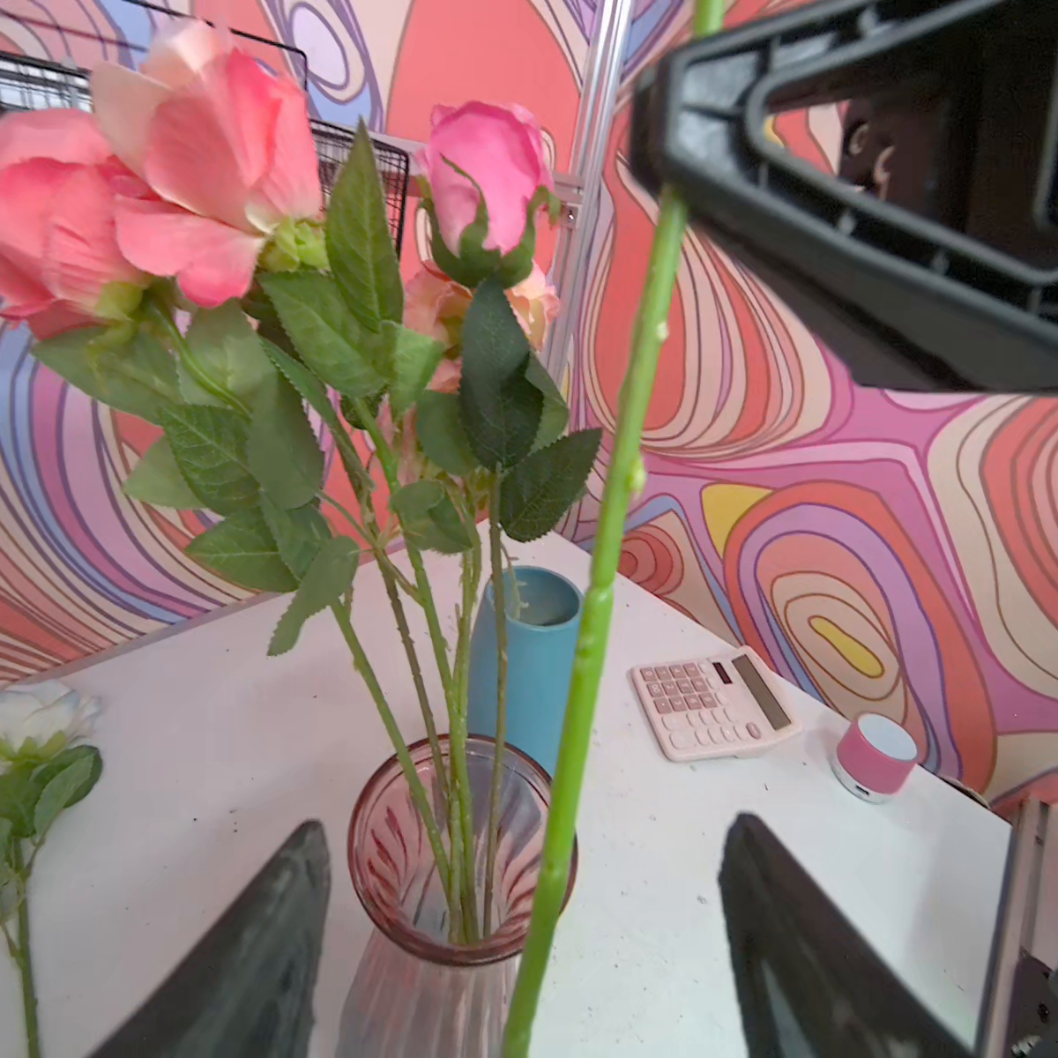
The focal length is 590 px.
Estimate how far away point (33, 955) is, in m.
0.371
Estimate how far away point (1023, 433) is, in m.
0.559
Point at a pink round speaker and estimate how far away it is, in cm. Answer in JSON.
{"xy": [874, 756], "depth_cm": 56.6}
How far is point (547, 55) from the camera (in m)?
0.718
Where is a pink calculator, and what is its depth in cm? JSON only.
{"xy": [716, 700], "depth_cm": 63.5}
